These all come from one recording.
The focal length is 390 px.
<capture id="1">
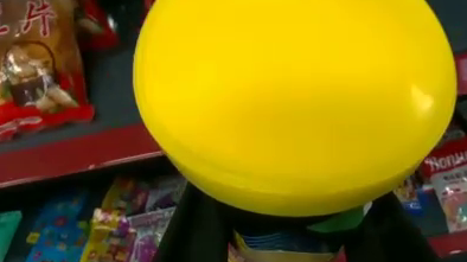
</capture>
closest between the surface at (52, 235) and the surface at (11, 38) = surface at (11, 38)
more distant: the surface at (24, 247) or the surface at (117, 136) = surface at (24, 247)
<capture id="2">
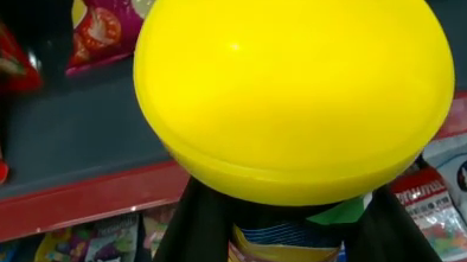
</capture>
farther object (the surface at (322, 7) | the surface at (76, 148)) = surface at (76, 148)
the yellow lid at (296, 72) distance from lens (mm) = 69
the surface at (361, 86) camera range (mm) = 67
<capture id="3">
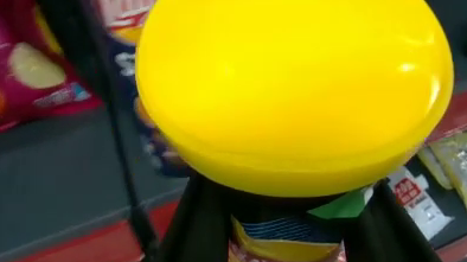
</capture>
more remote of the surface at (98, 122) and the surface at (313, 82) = surface at (98, 122)
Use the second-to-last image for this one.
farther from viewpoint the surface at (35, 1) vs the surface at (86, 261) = surface at (86, 261)
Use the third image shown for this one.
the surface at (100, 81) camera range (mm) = 463
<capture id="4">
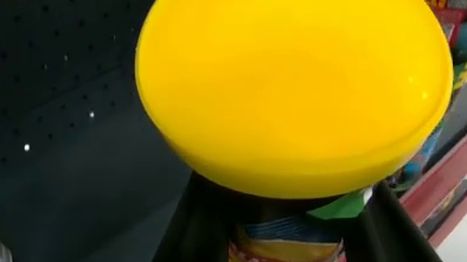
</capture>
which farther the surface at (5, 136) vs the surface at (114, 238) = surface at (5, 136)
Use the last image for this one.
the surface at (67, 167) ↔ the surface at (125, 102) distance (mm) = 102
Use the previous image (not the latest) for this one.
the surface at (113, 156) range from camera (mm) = 378
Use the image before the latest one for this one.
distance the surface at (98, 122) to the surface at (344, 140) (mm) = 393
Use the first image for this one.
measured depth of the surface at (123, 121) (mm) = 421
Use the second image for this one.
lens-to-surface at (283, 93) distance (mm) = 68
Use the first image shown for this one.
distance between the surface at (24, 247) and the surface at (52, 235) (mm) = 87
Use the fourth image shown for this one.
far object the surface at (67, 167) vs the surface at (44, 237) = surface at (67, 167)
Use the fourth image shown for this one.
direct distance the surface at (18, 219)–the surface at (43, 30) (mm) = 173
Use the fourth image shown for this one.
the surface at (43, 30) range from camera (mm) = 367
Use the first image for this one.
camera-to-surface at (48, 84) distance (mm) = 441
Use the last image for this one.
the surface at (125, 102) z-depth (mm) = 454
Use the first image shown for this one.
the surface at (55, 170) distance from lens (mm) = 448
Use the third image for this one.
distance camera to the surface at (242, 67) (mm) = 68
